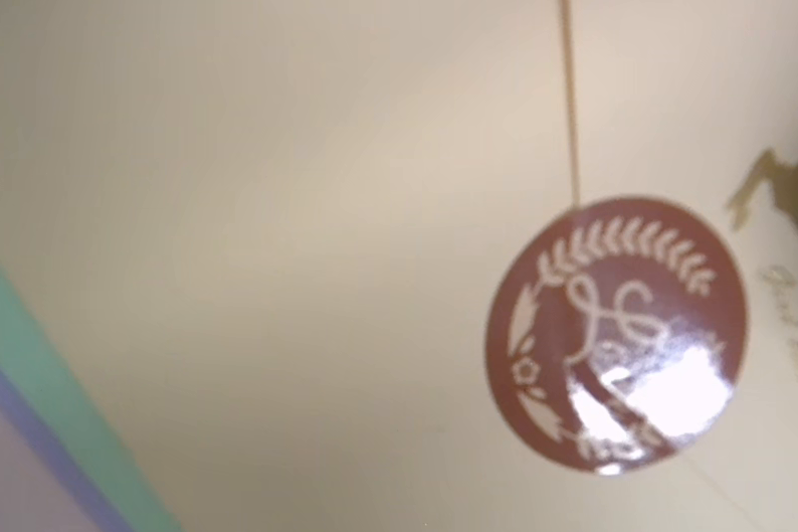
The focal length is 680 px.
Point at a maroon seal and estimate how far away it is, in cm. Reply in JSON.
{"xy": [614, 340], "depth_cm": 8.1}
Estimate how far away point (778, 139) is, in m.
0.073
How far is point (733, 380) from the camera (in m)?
0.082
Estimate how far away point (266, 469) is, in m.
0.086
